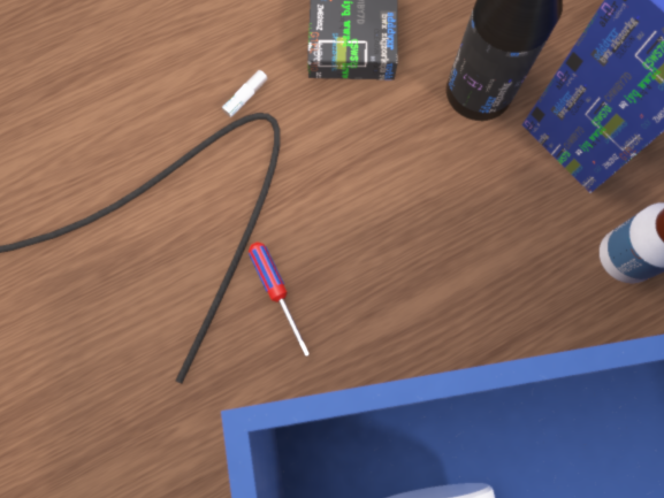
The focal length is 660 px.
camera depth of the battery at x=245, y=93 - 52.2 cm.
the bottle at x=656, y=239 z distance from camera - 43.1 cm.
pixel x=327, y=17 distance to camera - 51.9 cm.
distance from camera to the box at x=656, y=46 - 36.3 cm.
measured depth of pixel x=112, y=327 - 48.5 cm.
